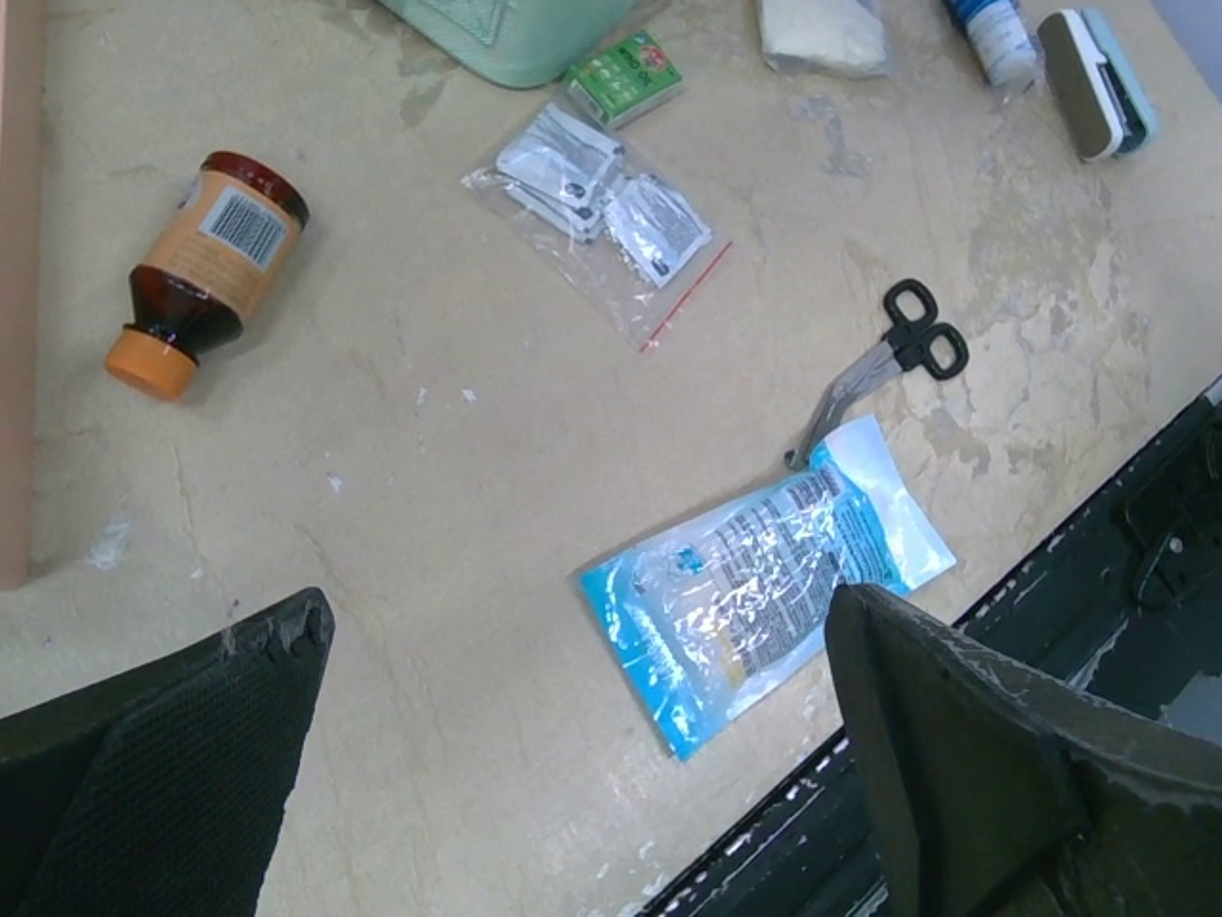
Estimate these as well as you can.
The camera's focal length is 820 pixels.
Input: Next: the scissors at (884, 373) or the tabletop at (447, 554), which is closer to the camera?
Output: The tabletop
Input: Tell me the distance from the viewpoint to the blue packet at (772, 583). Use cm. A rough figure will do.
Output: 39 centimetres
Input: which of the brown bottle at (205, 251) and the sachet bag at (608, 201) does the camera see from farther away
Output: The sachet bag
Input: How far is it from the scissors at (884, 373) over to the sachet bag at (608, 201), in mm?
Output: 177 millimetres
